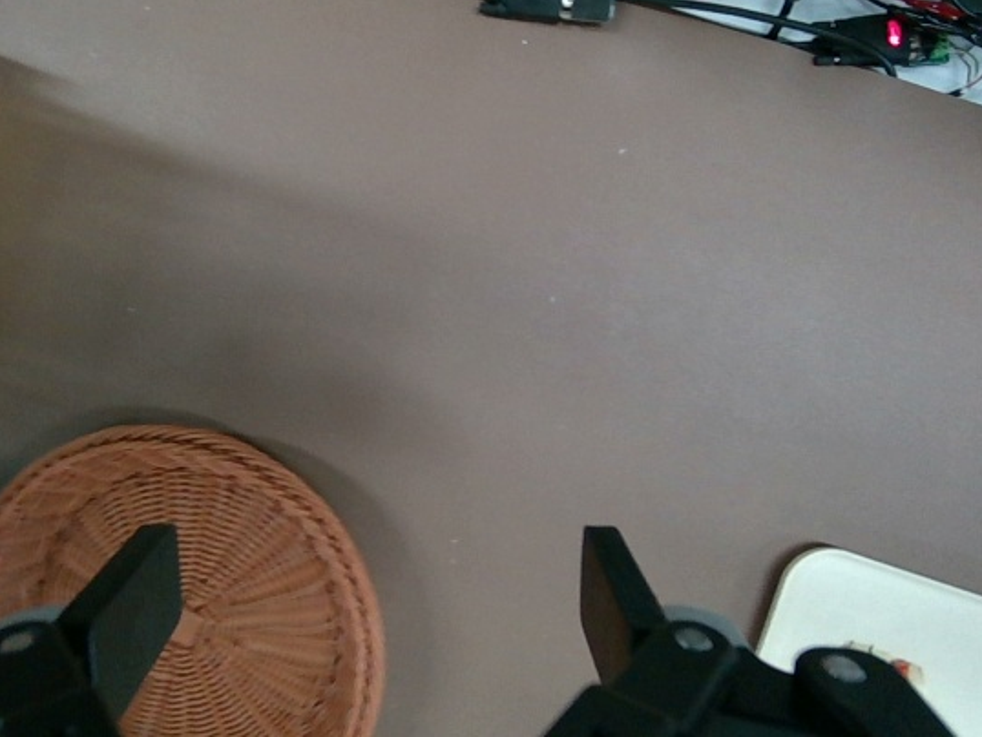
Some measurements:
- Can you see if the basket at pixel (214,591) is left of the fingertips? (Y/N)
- Y.
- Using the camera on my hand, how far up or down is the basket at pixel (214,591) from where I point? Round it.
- 0.20m down.
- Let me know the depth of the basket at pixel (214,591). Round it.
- 0.49m.
